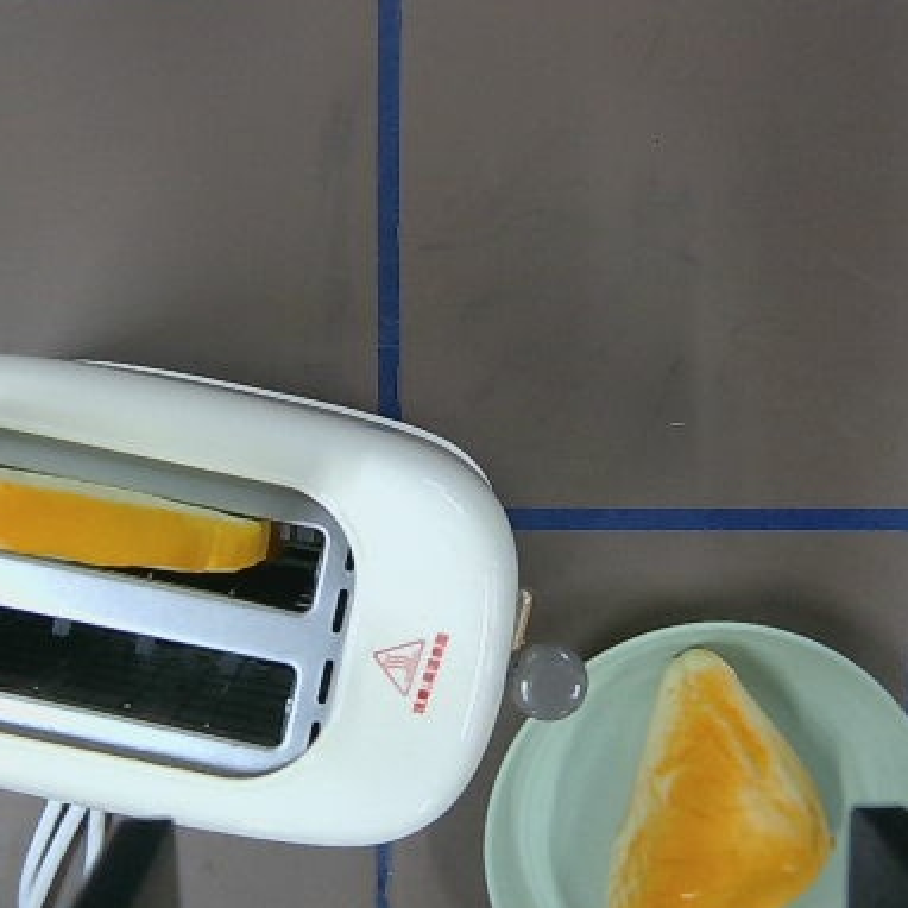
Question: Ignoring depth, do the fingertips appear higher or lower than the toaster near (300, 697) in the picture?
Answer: lower

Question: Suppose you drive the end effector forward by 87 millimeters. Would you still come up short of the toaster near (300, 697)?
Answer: yes

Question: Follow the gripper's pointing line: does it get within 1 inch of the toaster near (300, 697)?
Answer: no

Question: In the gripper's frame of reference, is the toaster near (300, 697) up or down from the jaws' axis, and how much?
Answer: down 39 millimeters

